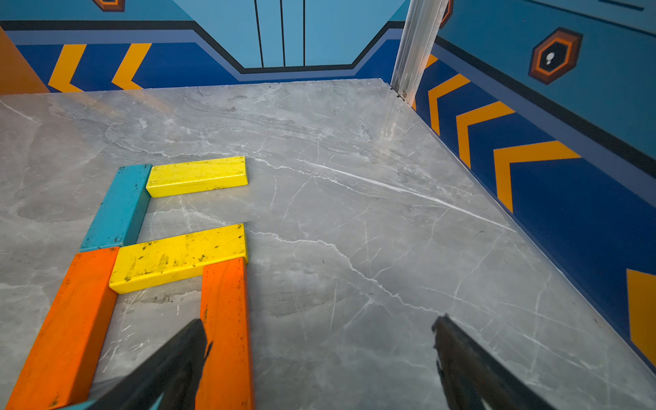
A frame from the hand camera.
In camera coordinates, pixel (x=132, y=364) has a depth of 13.9 cm.
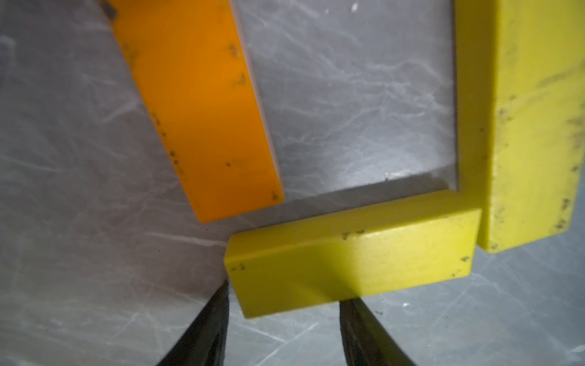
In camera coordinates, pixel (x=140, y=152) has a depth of 7.1 cm.
